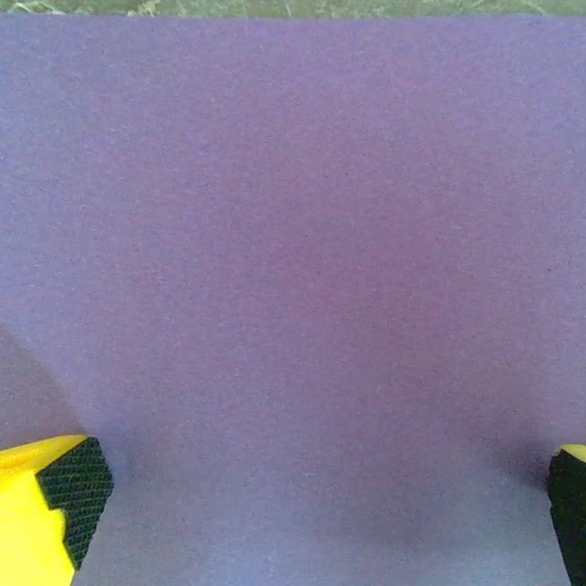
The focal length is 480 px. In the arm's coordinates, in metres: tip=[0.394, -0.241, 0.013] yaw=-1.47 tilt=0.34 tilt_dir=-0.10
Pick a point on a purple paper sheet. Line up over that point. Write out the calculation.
Purple paper sheet: at (333, 269)
Going straight down, the gripper lands at: (321, 471)
Gap right in the image ≈ 0.002 m
Gap up in the image ≈ 0.040 m
Image right, in the arm's axes = (cos(yaw), sin(yaw)) = (cos(-1.47), sin(-1.47)) = (0.101, -0.995)
Image up, in the arm's axes = (-sin(yaw), cos(yaw)) = (0.995, 0.101)
Move = gap right × image right + gap up × image up = 0.002 × (0.101, -0.995) + 0.040 × (0.995, 0.101) = (0.040, 0.002) m
New position = tip + move = (0.394, -0.241) + (0.040, 0.002) = (0.434, -0.239) m
Length of the move = √(0.040² + 0.002²) = 0.040 m
Lined up before moving (within 0.02 m)? 0.040 ≥ 0.02, so no
